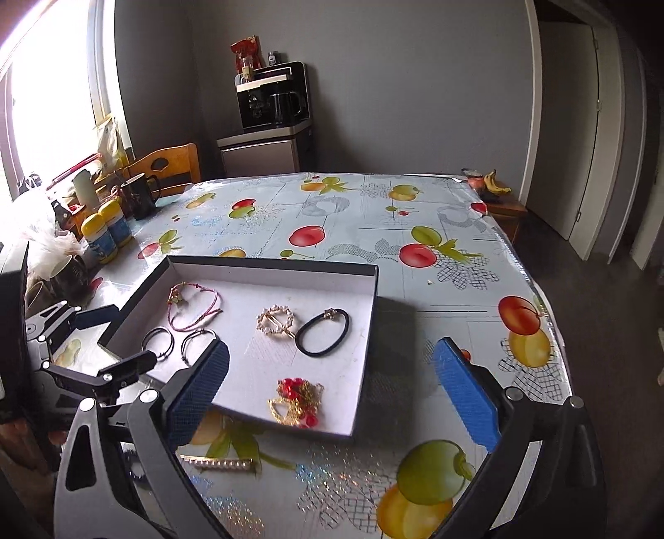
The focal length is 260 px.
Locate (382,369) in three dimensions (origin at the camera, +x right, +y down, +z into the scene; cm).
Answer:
(4.7, 8.6, 21.1)

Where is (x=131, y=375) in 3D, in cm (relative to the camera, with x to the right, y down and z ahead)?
(-14.2, 7.5, 13.2)

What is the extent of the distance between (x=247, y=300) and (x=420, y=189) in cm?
41.5

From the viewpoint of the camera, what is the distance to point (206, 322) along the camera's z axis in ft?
0.871

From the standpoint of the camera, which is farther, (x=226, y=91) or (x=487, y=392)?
(x=226, y=91)

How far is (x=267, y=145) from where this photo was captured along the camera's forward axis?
1.027 meters

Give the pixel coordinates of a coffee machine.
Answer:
(274, 95)

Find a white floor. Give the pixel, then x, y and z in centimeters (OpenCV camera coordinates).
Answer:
[332, 290], at (0.4, 2.1, 28.5)

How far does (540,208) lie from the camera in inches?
65.28

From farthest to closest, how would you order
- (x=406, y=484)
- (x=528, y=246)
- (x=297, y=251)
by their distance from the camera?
(x=528, y=246)
(x=297, y=251)
(x=406, y=484)

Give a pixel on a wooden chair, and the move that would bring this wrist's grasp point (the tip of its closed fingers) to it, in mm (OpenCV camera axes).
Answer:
[166, 168], offset (-591, -412, 606)

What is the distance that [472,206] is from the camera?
0.433 metres

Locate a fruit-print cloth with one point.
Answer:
(415, 216)

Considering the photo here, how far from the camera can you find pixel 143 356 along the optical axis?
149 mm

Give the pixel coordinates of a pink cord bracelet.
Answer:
(195, 311)

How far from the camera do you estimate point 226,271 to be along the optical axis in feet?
1.005

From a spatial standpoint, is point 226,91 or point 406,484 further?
point 226,91

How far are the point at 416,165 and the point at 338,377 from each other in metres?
1.371

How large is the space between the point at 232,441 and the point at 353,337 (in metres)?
0.148

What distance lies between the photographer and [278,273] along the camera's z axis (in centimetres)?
28.9

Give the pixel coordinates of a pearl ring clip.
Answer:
[276, 321]

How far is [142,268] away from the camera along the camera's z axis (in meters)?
0.377

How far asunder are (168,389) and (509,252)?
0.411 meters
